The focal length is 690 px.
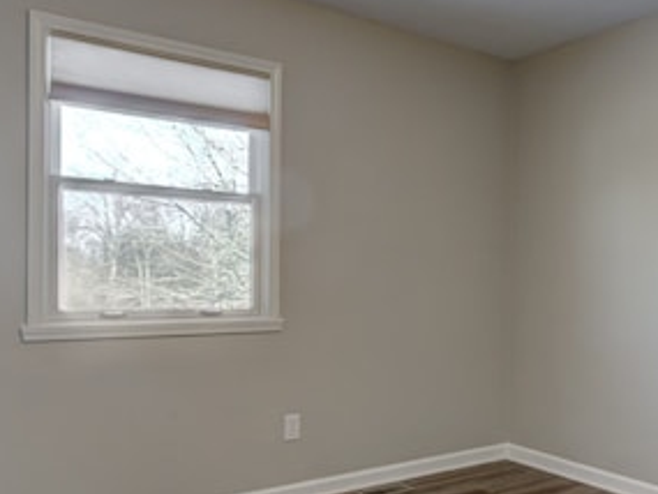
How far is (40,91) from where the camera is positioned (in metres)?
3.01

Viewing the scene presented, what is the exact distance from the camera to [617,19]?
3487 millimetres

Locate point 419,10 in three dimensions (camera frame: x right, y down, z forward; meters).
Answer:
(0.48, -1.22, 3.60)

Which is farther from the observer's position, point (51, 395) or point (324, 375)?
point (324, 375)

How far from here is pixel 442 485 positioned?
3677 mm

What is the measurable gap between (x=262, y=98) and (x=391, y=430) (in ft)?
6.22

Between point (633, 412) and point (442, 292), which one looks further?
point (442, 292)

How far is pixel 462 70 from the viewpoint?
412 centimetres

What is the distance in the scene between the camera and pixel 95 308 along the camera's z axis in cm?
313

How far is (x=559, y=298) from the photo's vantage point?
3.89 m

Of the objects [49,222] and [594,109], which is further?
[594,109]

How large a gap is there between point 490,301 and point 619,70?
1551 millimetres

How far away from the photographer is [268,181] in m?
3.49

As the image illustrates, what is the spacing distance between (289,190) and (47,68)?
113cm

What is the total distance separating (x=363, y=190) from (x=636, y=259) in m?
1.50

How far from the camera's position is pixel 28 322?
2.96 m

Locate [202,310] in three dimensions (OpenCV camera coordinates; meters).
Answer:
(-0.56, 0.30, 3.34)

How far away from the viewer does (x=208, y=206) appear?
3389mm

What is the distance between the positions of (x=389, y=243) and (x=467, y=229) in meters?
0.58

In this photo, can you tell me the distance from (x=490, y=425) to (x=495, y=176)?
1575 mm

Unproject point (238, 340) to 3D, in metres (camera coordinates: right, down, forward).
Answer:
(-0.41, 0.45, 3.40)
